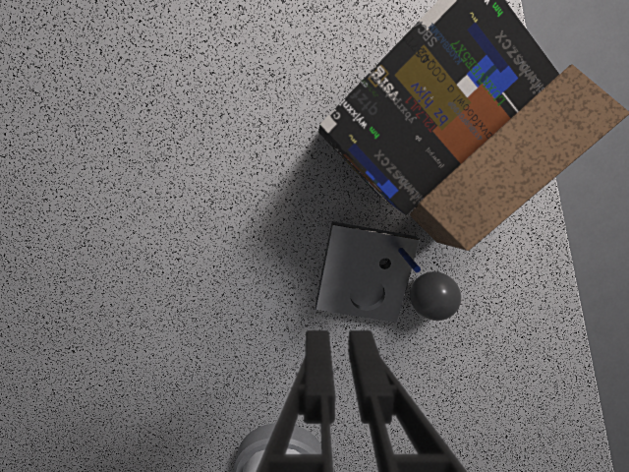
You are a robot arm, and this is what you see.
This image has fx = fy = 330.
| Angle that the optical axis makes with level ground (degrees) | 75 |
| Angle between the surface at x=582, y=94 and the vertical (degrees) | 70 |
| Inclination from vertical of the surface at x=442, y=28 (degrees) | 90 |
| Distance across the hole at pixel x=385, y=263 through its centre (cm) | 1.0 |
